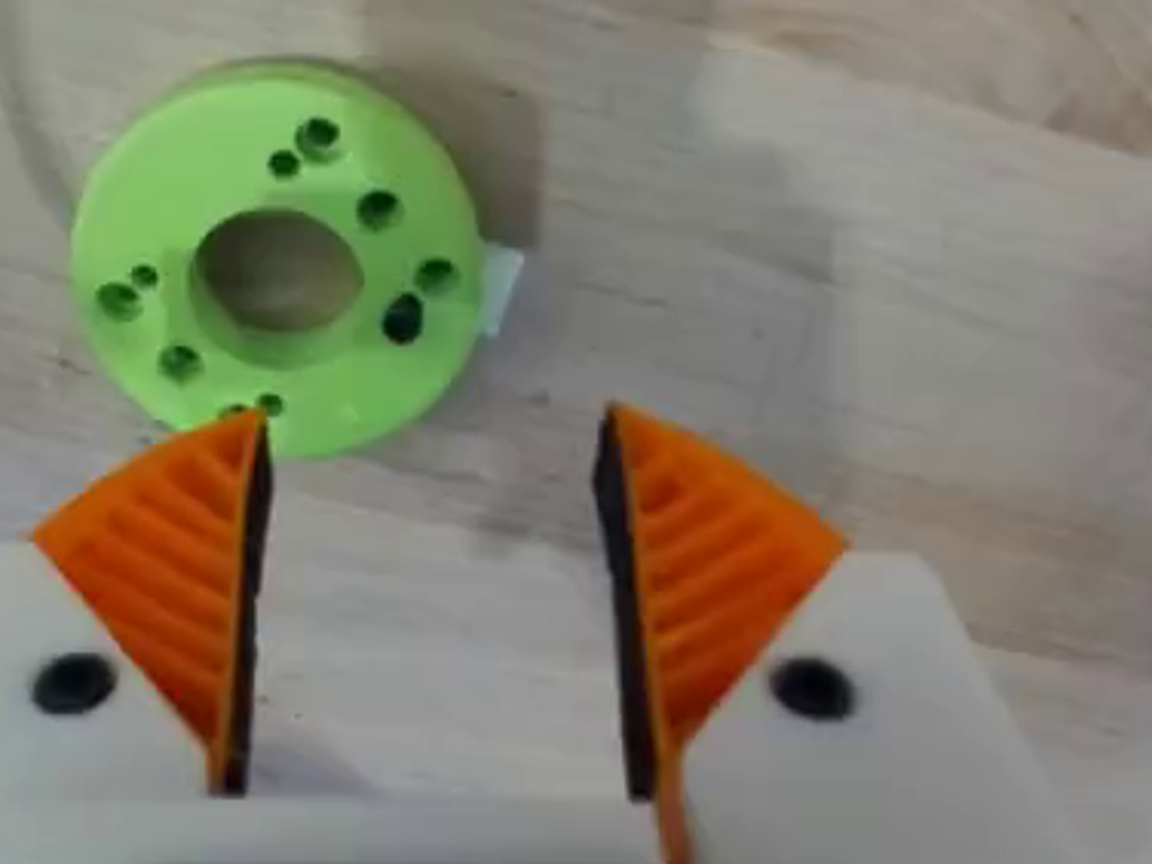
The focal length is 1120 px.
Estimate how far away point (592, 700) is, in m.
0.328
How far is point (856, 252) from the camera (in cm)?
25.8
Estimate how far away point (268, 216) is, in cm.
25.1
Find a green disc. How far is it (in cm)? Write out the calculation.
Pixel: (274, 145)
Edges: (72, 260), (482, 260)
Size in the image = 482 - 72 = 410 px
Physical size ≈ 8.7 cm
Distance = focal length * physical size / size in the image = 1120 * 8.7 / 410 = 23.8 cm
